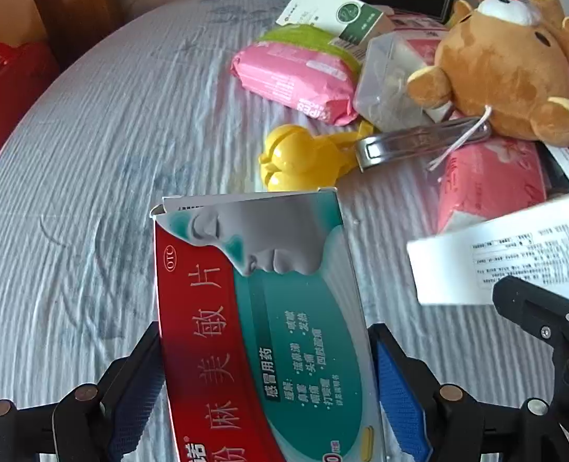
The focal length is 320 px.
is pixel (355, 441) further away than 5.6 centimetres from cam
Yes
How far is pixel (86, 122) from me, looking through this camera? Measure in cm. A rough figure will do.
Around 29 centimetres
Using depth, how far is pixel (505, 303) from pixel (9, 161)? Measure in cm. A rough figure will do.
Around 45 centimetres
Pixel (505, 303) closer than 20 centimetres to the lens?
Yes
